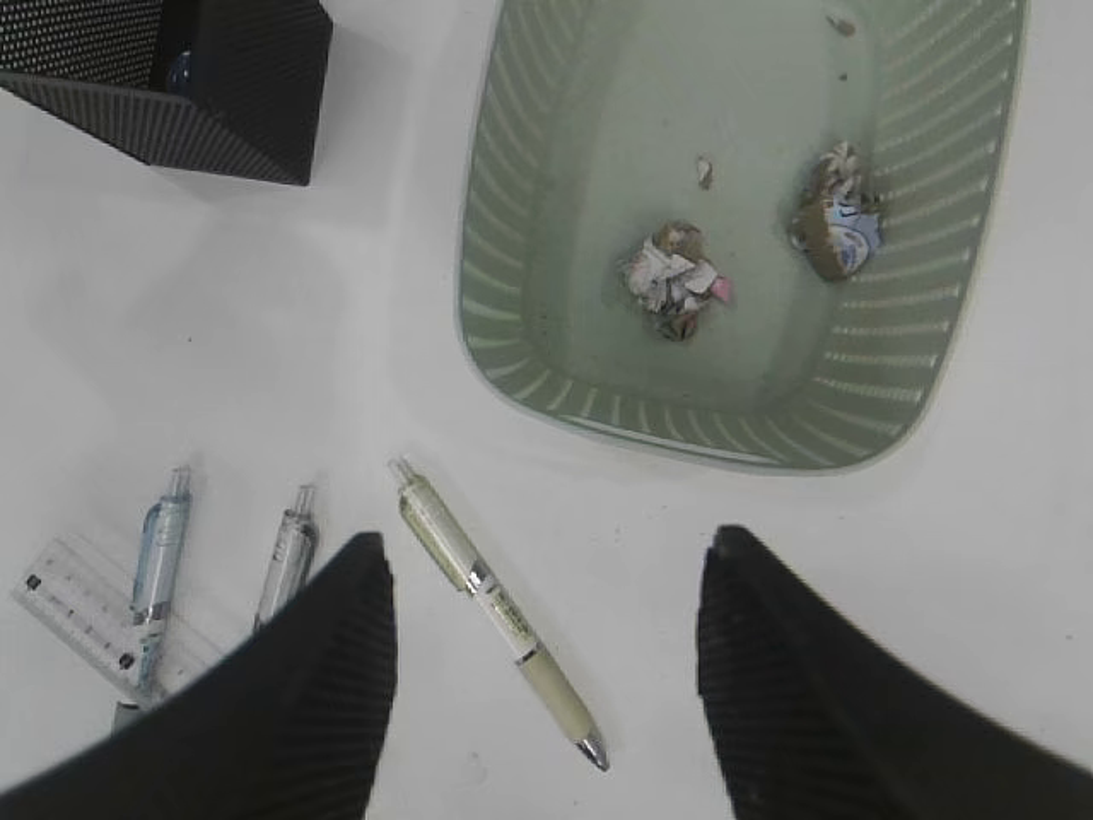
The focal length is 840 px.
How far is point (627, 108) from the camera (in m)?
0.344
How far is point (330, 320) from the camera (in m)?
0.349
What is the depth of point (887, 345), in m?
0.288
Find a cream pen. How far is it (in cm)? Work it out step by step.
Location: (497, 617)
Opposite edges: (391, 464), (604, 769)
Span in pixels = sqrt((604 - 391)**2 + (769 - 464)**2) = 372 px
Physical span ~ 14.7 cm
Distance = focal length * physical span / span in pixels = 840 * 14.7 / 372 = 33.2 cm
